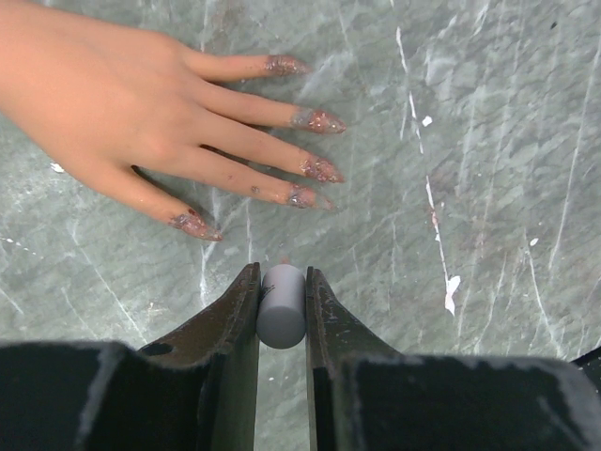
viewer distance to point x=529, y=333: 13.6 inches
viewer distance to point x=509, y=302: 13.1 inches
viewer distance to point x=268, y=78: 9.5 inches
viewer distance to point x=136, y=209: 8.6 inches
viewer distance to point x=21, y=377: 1.3 inches
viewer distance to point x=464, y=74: 10.8 inches
